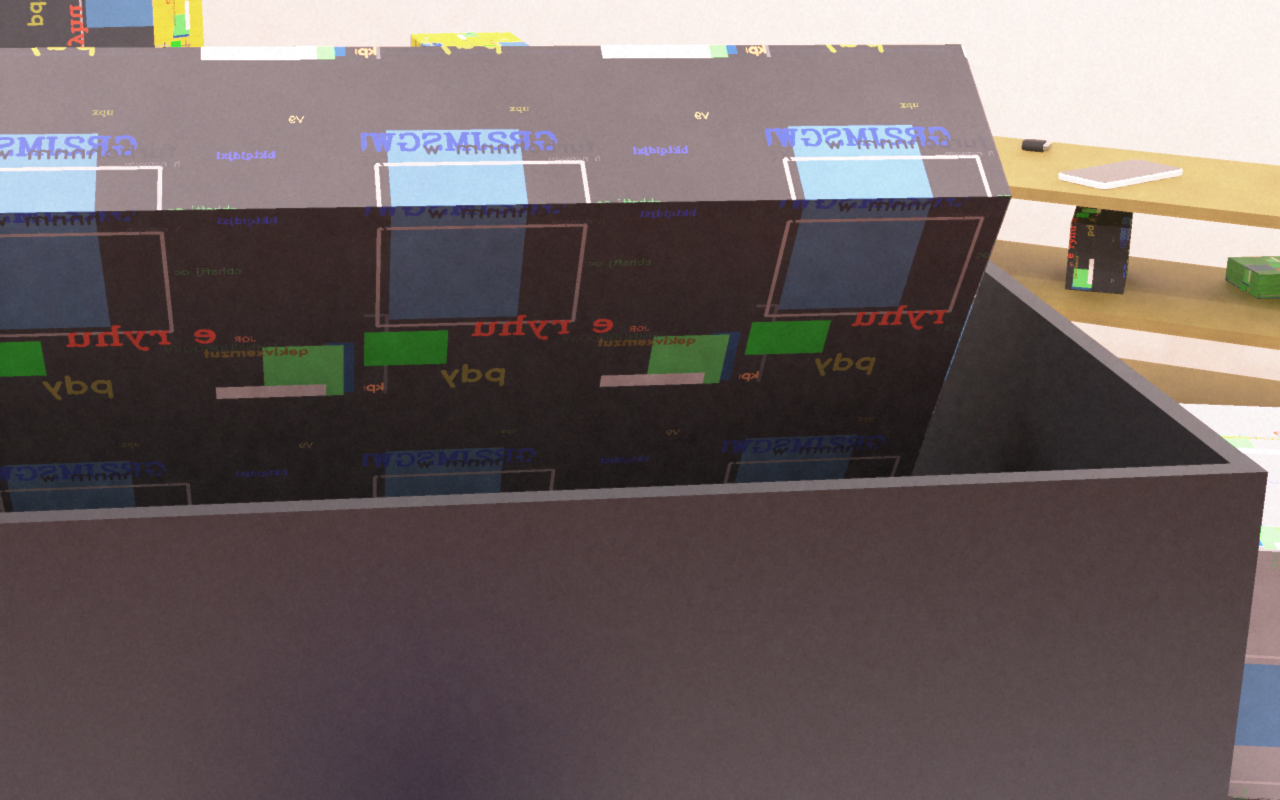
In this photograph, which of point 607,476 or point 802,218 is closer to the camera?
point 802,218

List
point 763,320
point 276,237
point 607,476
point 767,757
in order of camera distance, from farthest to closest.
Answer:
1. point 607,476
2. point 763,320
3. point 276,237
4. point 767,757

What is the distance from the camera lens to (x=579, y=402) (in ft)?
1.883

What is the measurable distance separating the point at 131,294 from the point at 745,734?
0.621 ft

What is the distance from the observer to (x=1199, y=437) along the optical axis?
1.611 feet

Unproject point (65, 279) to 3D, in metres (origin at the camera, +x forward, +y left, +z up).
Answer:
(0.508, 0.142, 0.030)

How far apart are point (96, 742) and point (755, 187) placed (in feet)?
0.687

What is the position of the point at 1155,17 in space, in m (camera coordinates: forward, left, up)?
(3.116, -0.782, 0.581)

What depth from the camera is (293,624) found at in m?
0.441

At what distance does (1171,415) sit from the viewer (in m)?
0.506

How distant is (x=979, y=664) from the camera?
18.59 inches

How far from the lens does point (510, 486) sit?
601mm

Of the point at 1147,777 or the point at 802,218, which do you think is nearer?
the point at 1147,777

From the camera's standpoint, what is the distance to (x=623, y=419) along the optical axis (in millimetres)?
583

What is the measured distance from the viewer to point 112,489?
1.896ft

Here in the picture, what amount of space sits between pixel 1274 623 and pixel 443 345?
0.770 ft

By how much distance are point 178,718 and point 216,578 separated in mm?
34

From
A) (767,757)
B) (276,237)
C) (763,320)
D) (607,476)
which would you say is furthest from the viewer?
(607,476)

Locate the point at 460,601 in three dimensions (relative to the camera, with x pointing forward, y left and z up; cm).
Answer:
(44.6, 3.9, -4.4)

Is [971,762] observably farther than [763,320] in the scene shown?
No

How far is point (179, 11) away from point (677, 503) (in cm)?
89.4

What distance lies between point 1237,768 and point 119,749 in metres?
0.304

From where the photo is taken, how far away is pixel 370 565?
43.9cm
